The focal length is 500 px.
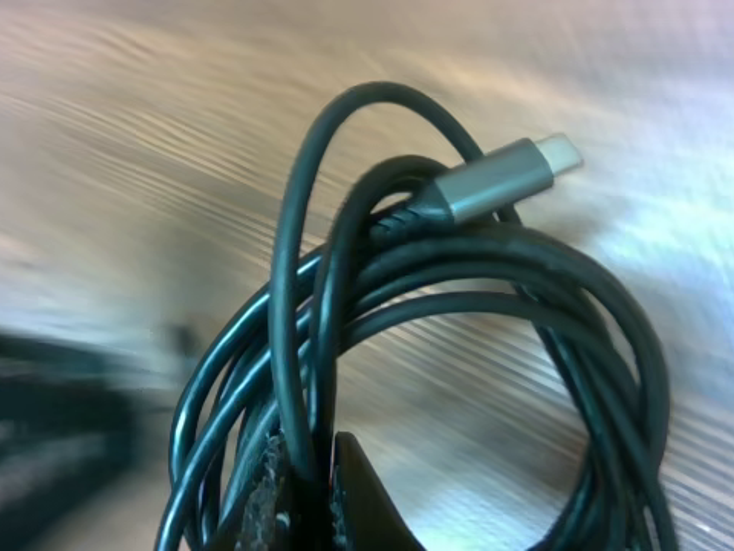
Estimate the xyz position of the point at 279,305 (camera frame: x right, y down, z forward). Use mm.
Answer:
(-15, 5, 85)

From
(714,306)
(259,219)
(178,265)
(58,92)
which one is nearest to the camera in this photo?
(714,306)

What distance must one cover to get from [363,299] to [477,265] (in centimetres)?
2.6

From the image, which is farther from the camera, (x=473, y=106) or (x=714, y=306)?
(x=473, y=106)

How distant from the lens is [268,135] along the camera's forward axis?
236 millimetres

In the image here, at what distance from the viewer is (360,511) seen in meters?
0.06

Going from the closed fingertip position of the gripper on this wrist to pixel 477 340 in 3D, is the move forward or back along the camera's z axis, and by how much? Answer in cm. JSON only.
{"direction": "forward", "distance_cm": 8.5}

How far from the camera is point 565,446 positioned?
6.42 inches

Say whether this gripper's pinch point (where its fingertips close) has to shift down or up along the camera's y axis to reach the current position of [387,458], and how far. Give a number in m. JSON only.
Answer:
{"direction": "down", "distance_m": 0.035}

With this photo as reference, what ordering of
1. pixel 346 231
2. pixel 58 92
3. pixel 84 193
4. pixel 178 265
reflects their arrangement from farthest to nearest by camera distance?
pixel 58 92 > pixel 84 193 > pixel 178 265 > pixel 346 231

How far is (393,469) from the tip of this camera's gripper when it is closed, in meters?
0.10

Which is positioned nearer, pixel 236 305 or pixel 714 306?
pixel 714 306

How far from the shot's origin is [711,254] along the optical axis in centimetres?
15.1

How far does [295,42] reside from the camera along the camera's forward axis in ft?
0.77

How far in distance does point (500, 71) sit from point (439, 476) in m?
0.15

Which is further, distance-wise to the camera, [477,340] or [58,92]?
[58,92]

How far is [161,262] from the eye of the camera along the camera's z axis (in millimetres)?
264

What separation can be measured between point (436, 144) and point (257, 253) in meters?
0.10

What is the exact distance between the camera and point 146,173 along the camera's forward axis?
27.8 centimetres

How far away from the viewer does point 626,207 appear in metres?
0.16

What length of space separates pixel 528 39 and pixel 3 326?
0.38m

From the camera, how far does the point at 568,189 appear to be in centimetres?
17.0

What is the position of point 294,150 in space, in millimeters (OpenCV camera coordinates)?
(-34, -58, 227)

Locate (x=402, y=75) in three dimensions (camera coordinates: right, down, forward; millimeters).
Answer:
(14, -82, 204)

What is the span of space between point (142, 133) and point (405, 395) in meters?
0.22

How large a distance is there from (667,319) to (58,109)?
380 mm

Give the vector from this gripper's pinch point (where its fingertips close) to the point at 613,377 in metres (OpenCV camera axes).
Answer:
(0.066, -0.010, 0.027)
